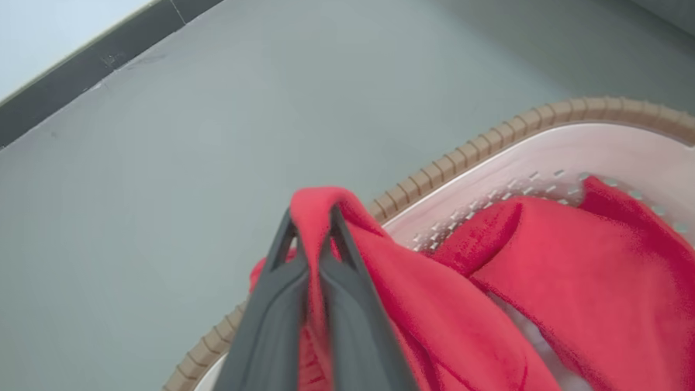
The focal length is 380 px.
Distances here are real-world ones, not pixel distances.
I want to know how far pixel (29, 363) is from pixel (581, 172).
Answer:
Approximately 18.9 inches.
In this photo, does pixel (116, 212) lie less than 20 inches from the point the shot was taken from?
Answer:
Yes
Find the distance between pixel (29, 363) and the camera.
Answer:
Pixel (29, 363) sits about 12.9 inches away.
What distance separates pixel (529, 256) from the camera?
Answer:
7.7 inches.
